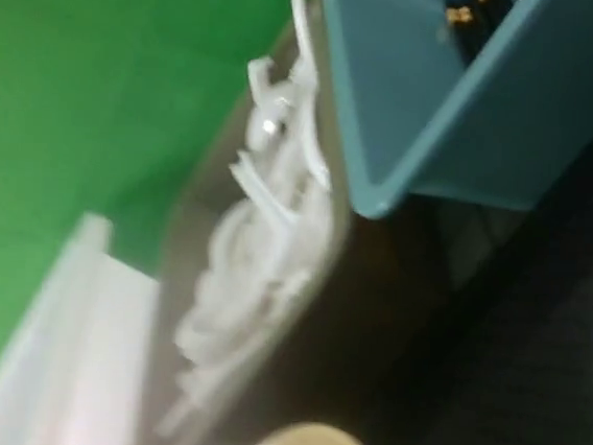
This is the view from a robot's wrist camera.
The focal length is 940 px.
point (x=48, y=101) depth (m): 0.722
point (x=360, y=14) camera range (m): 0.591
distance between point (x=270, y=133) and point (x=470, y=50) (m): 0.139
